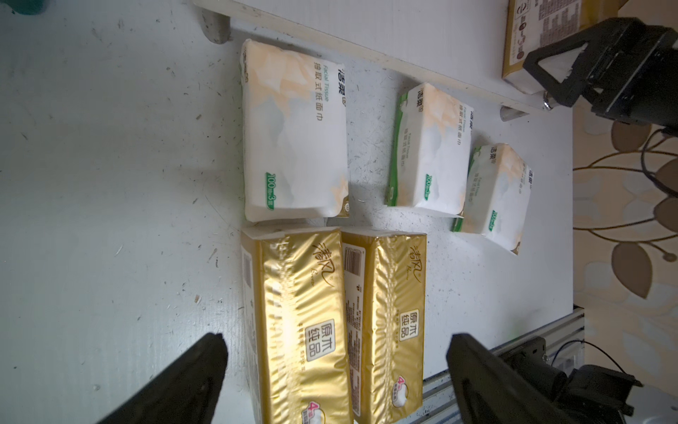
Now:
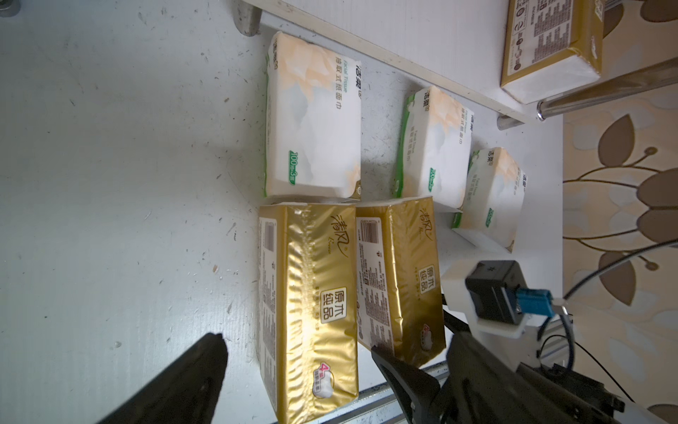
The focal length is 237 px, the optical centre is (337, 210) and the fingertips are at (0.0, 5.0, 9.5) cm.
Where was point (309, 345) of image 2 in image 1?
[295, 385]
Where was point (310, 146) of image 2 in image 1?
[289, 165]
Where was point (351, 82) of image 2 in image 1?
[333, 89]
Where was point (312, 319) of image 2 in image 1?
[297, 357]
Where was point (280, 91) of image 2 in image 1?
[252, 107]
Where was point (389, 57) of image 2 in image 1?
[375, 57]
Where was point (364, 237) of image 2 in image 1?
[348, 267]
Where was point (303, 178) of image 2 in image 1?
[282, 201]
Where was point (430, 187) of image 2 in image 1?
[427, 195]
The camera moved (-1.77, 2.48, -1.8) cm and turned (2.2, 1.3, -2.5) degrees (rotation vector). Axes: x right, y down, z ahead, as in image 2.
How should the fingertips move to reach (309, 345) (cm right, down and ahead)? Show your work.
Same point in image 1: (295, 385)
Lens distortion: small
Corrected for the turn = (295, 385) rotated by (-2.2, -1.3, 2.5) degrees = (280, 398)
Shift in y = 398 - 345 = 53 px
Pixels from centre = 398 - 210 = 188 px
Depth = (focal length × move down - pixels from centre × move ahead) / shift = (237 × 2.48 - 188 × (-1.8)) / 53 = (587.76 - (-338.4)) / 53 = 926.16 / 53 = 17.5 cm
Right of the camera ≈ -2.0 cm
Down from the camera ≈ 9.3 cm
From the fingertips = (right, down, depth) - fingertips = (-2.0, 9.3, 17.5) - (0.0, 5.0, 9.5) = (-2.0, 4.3, 8.0) cm
Would closing now pinch that exact spot? no
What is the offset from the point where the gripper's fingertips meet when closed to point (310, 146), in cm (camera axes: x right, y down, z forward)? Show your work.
Same point in image 1: (289, 165)
Lens distortion: small
Corrected for the turn = (289, 165) rotated by (-2.2, -1.3, 2.5) degrees = (286, 172)
Shift in y = 172 - 146 = 26 px
Pixels from centre = 172 - 210 = -38 px
Depth = (focal length × move down - pixels from centre × move ahead) / shift = (237 × 2.48 - (-38) × (-1.8)) / 26 = (587.76 - 68.4) / 26 = 519.36 / 26 = 20.0 cm
Right of the camera ≈ -2.3 cm
Down from the camera ≈ -5.1 cm
From the fingertips = (right, down, depth) - fingertips = (-2.3, -5.1, 20.0) - (0.0, 5.0, 9.5) = (-2.3, -10.1, 10.5) cm
Would closing now pinch that exact spot? no
